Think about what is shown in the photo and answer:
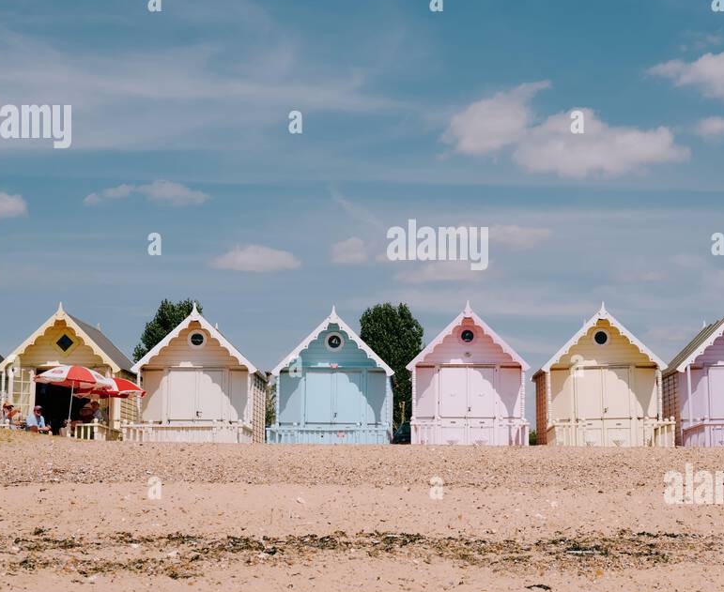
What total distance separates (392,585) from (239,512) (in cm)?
518

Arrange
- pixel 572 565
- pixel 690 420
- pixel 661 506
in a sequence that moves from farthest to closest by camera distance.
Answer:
1. pixel 690 420
2. pixel 661 506
3. pixel 572 565

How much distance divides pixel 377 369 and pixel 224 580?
19.6m

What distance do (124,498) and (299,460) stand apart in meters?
5.68

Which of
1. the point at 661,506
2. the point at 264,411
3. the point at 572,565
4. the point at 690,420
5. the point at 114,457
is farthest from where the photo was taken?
the point at 264,411

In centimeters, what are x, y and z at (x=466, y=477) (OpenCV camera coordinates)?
(229, 399, 2706)

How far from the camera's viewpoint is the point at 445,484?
26229 millimetres

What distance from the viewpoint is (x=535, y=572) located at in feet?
65.8

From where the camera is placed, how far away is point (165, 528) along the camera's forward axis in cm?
2260

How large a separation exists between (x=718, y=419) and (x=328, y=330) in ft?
40.8

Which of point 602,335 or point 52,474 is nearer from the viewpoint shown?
point 52,474

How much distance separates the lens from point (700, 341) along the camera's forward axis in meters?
40.7

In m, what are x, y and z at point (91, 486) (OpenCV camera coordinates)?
(-5.49, 3.88, 25.52)

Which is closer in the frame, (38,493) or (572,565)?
(572,565)

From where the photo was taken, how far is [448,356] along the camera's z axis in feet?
125

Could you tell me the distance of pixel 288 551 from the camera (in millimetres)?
21156

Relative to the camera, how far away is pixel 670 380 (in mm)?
40620

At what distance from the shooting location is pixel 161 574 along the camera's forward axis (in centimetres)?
1979

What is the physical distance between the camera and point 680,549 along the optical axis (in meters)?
21.4

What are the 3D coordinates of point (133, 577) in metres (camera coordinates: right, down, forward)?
(-3.58, 4.43, 19.67)

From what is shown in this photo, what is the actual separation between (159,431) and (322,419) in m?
5.19

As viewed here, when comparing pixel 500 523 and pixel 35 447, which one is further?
pixel 35 447

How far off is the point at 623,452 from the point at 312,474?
27.3ft
